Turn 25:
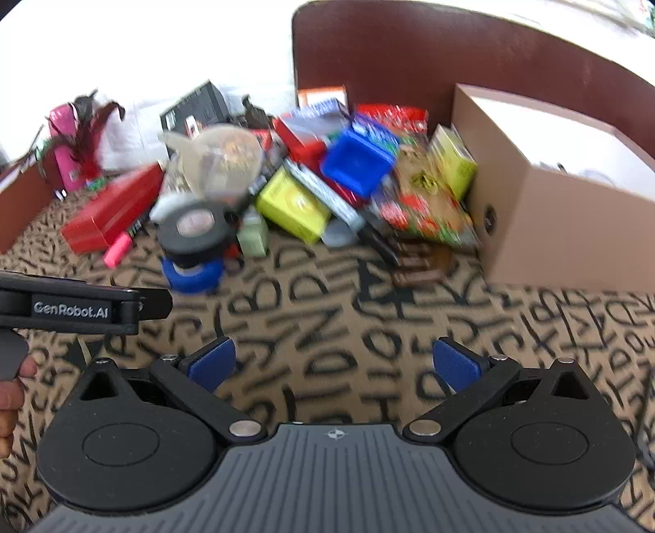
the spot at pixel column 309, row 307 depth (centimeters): 24
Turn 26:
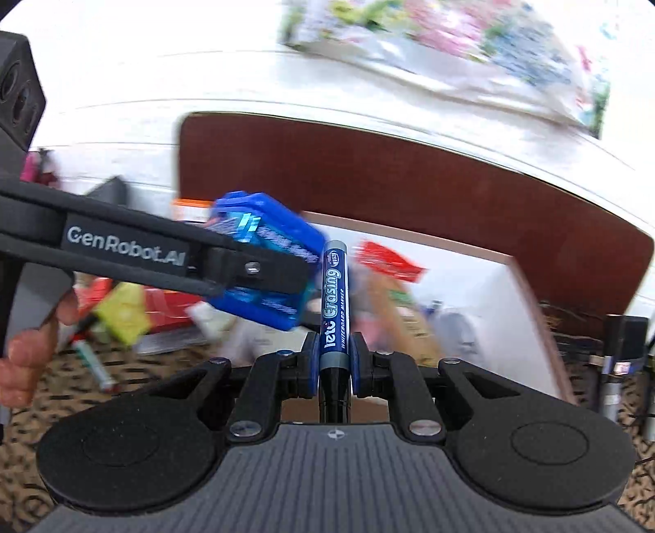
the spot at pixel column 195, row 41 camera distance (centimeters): 33
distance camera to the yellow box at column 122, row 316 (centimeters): 31
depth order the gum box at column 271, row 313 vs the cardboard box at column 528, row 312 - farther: cardboard box
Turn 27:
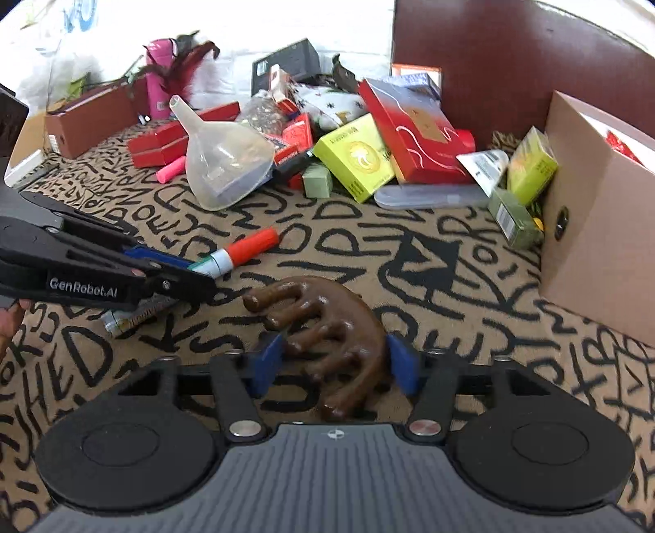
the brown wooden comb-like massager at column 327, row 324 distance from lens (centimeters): 14
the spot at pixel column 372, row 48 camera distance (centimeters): 37
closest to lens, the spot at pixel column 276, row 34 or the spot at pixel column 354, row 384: spot at pixel column 354, row 384
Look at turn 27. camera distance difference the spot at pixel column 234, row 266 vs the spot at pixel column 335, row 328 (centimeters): 6
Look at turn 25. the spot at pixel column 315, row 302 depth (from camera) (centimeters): 24
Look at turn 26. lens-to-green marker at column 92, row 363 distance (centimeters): 26
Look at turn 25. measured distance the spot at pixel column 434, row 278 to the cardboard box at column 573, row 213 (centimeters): 13
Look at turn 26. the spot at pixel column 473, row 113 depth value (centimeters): 35
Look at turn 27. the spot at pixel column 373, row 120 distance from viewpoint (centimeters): 29
